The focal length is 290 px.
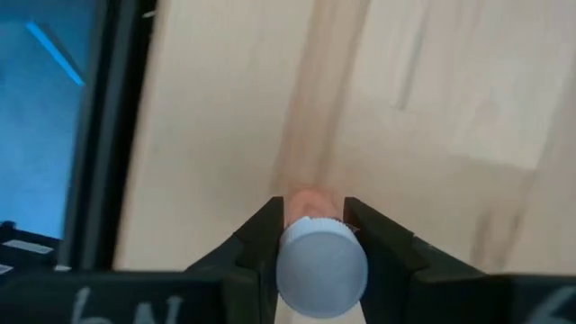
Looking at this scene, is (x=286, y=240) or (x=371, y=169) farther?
(x=371, y=169)

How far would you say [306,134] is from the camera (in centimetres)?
13.7

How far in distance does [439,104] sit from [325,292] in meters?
0.10

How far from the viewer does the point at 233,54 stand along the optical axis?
13.6 cm

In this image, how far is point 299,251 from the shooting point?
7.4 cm

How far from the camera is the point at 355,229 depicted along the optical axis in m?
0.09

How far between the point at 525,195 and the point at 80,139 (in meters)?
0.21

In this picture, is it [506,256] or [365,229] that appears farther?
[506,256]

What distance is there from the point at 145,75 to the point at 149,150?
37 mm

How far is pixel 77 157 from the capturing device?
141 mm

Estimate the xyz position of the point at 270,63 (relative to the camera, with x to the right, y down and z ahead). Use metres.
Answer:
(-0.009, -0.044, 0.135)

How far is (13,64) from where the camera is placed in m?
0.14

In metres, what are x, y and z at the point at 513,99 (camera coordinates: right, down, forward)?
(0.101, -0.027, 0.130)

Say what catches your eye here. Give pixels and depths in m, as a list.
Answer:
- white-capped pinkish bottle (321, 264): 0.075 m

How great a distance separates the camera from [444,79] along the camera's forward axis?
131mm

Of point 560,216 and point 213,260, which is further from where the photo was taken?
point 560,216

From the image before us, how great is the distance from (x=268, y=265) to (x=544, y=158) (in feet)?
0.46

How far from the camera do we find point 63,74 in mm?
142
